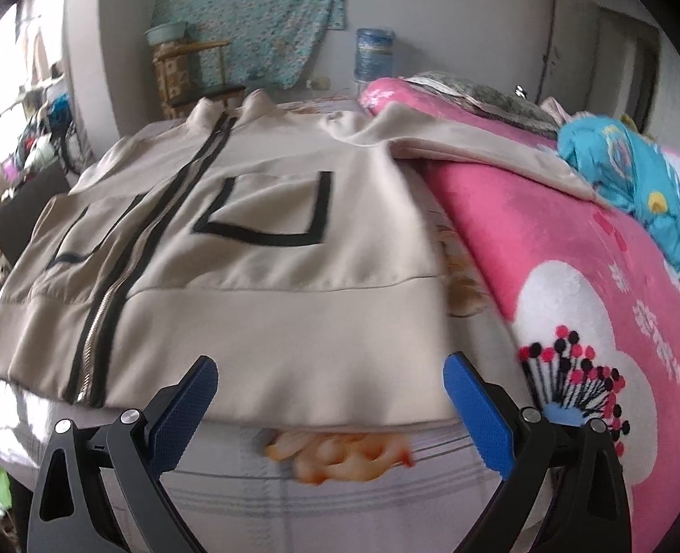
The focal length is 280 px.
Is it the case that the spot at column 448, row 64 is closer to the camera than the spot at column 176, row 433? Answer yes or no.
Answer:
No
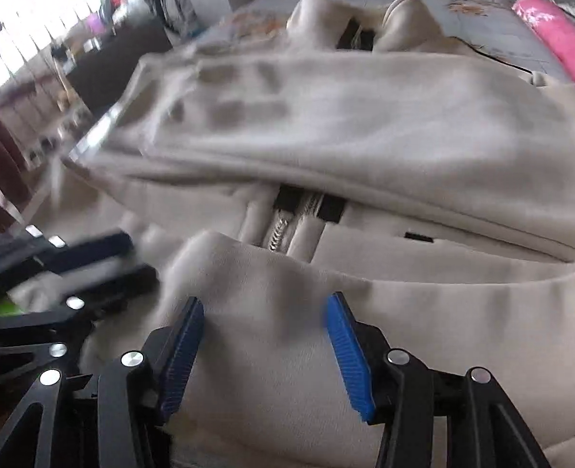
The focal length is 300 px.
Is it the case that the spot at column 341, row 64 is closer to the camera than the spot at column 126, row 369? Answer yes or no.
Answer:
No
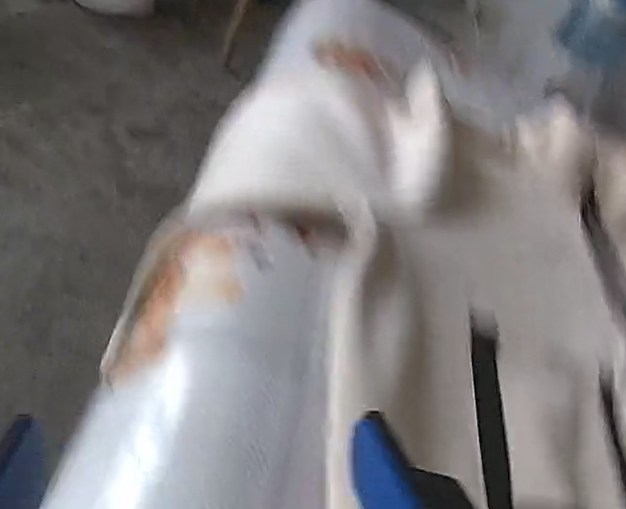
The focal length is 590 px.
Is it the case that the spot at column 18, row 154 is closer to the camera than the spot at column 58, row 32? Answer yes or no.
Answer:
Yes
